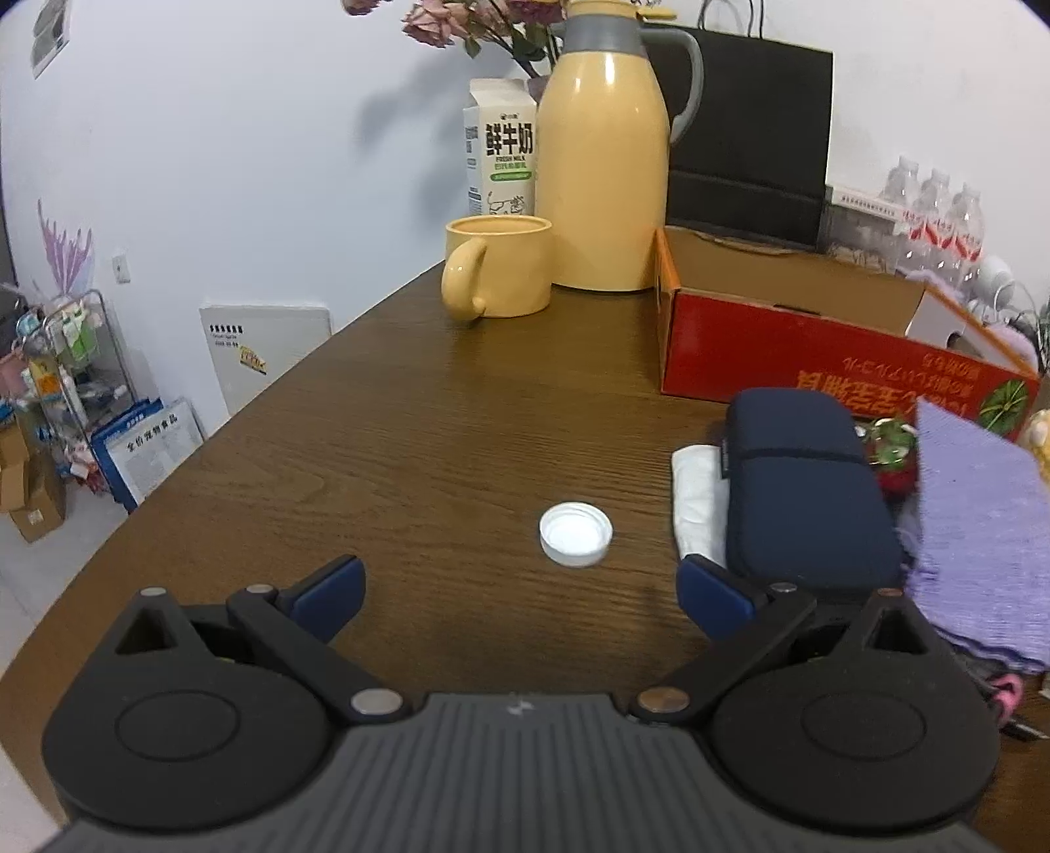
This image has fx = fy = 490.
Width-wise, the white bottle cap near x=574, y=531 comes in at 3.0 cm.
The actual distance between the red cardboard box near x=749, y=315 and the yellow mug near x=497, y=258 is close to 21.0 cm.
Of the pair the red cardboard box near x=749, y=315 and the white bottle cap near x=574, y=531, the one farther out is the red cardboard box.
